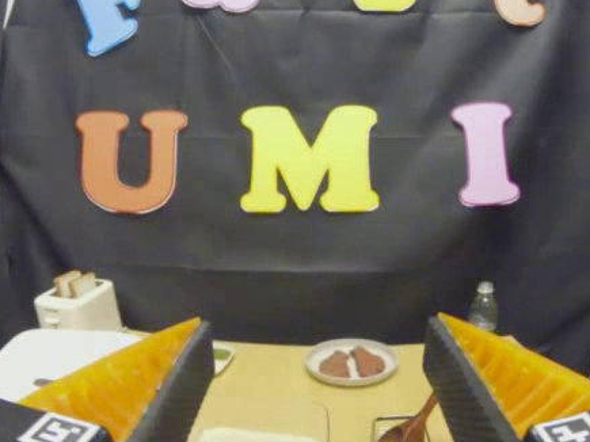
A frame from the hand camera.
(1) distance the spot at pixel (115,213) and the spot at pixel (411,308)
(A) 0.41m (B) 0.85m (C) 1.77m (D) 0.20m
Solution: B
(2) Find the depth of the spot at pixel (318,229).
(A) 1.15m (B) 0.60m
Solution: A
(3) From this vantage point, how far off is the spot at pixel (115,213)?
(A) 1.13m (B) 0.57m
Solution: A
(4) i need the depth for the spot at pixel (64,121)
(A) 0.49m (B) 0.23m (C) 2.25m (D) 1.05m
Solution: D
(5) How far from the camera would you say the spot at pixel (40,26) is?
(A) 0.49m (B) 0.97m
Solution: B
